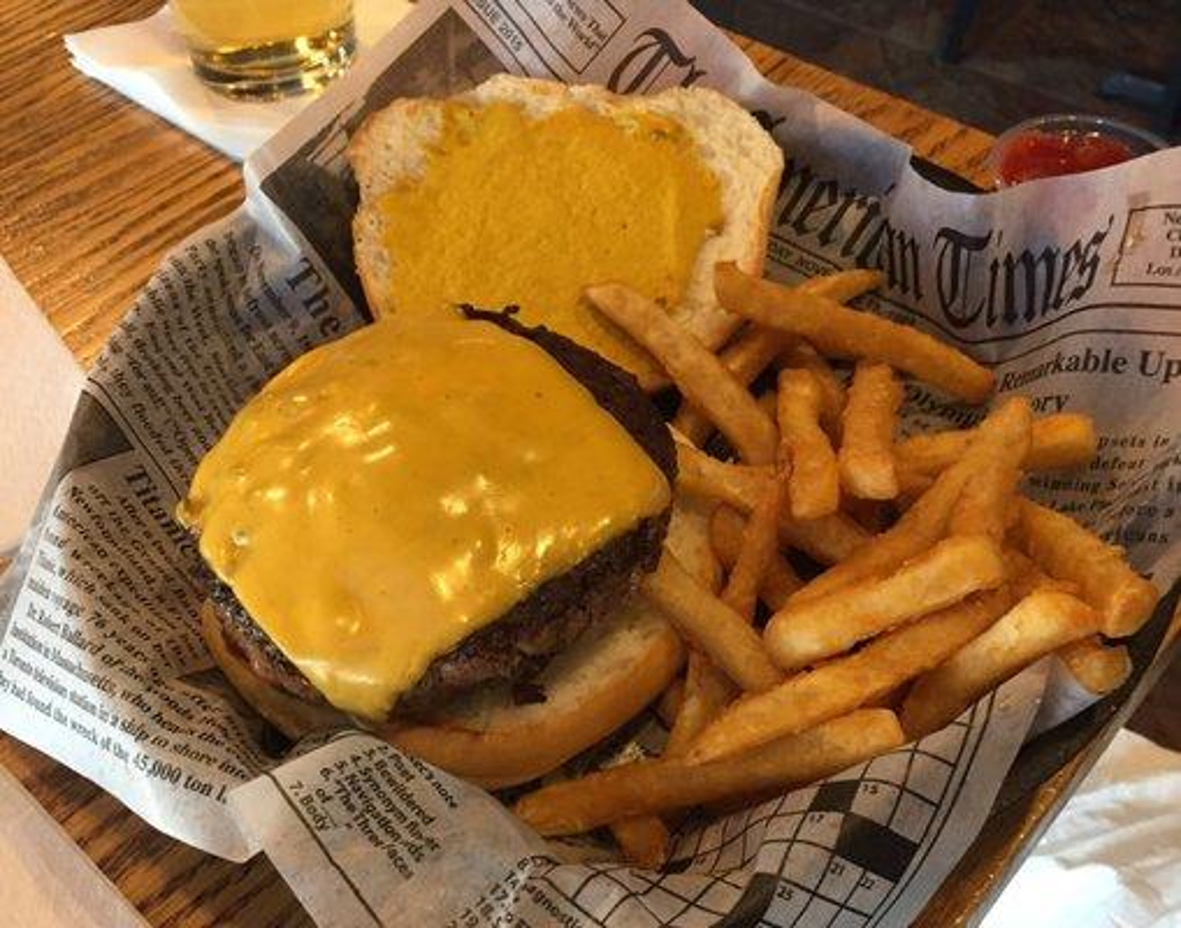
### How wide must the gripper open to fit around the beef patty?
The beef patty: about 4 in.

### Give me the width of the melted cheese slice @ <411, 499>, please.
Around 4 in across.

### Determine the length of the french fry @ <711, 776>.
It measures roughly 3 in.

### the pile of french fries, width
The pile of french fries: about 5 in.

